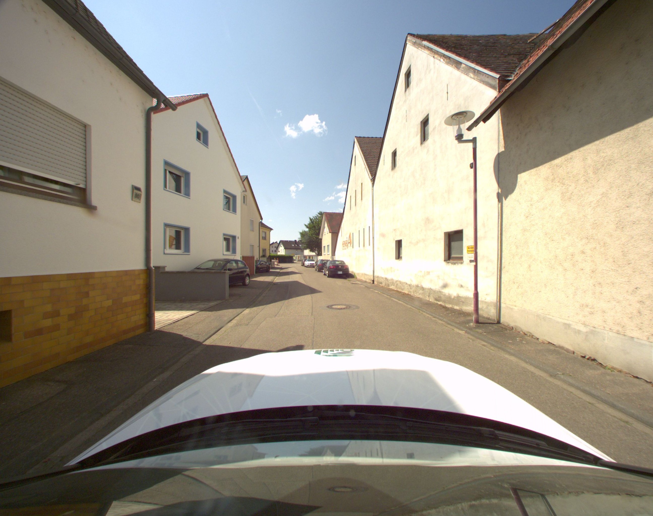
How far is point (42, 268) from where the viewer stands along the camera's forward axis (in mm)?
3257

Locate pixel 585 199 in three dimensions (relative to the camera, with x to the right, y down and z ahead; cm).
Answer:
(393, -87, 378)

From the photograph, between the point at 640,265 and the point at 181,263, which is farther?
the point at 181,263

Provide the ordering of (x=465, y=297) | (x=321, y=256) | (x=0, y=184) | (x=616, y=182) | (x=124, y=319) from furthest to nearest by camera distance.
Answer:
(x=321, y=256)
(x=465, y=297)
(x=124, y=319)
(x=616, y=182)
(x=0, y=184)

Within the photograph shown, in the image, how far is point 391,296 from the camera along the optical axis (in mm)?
9990

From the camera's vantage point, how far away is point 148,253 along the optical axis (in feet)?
16.6

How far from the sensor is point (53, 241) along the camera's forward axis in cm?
338

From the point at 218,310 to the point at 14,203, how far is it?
16.2 feet

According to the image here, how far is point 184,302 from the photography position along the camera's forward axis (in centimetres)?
876

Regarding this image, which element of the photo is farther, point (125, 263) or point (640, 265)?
point (125, 263)

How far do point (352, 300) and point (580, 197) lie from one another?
6.19 metres

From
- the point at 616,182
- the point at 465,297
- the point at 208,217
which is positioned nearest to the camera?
the point at 616,182

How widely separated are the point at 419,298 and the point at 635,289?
20.0 feet

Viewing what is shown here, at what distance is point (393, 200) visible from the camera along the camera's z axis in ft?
38.6

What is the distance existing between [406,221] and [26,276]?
34.0ft

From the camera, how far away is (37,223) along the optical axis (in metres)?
3.21

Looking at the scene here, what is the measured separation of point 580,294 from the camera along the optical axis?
3812 mm

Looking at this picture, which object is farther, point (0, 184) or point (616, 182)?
point (616, 182)

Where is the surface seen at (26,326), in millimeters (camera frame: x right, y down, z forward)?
(-3834, 874, 3073)

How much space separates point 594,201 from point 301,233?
155ft

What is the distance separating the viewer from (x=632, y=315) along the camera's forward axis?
316cm

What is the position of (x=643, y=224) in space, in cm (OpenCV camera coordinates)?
(393, -40, 308)

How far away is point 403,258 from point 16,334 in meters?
10.5
